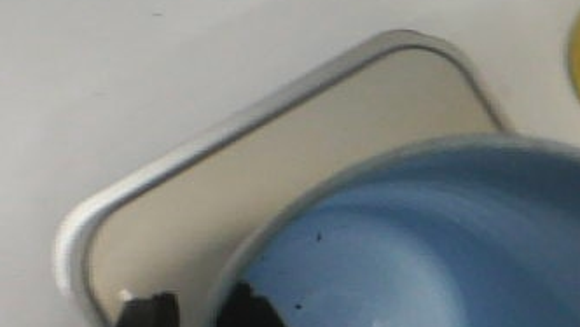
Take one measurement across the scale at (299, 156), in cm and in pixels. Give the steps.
Real size ≈ 13.9 cm
Edge pixels: (88, 314), (455, 50)
Apparent size = √((455 - 88)² + (314 - 50)²) = 452 px
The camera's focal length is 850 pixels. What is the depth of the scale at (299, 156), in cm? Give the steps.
Distance from the camera = focal length × real size / apparent size = 850 × 13.9 / 452 = 26.1 cm
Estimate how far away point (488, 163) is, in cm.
16.7
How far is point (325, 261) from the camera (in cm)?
18.5
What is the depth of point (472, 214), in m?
0.175
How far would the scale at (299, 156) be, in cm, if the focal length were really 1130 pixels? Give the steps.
Distance from the camera = focal length × real size / apparent size = 1130 × 13.9 / 452 = 34.8 cm
